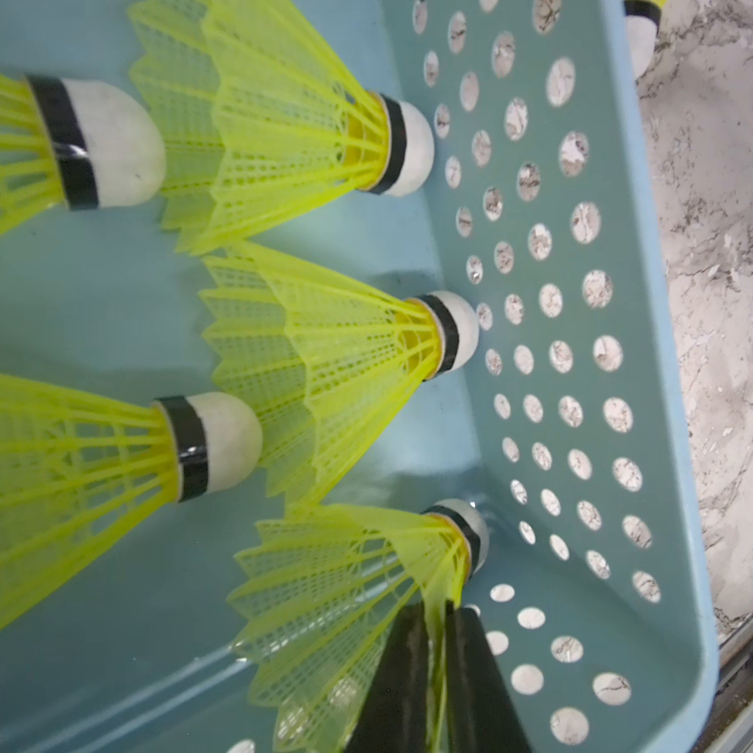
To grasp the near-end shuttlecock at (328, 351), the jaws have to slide left.
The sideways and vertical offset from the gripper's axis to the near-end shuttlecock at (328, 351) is 2.8 cm to the left and 4.3 cm up.
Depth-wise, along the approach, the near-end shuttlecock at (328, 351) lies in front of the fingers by 4.4 cm.
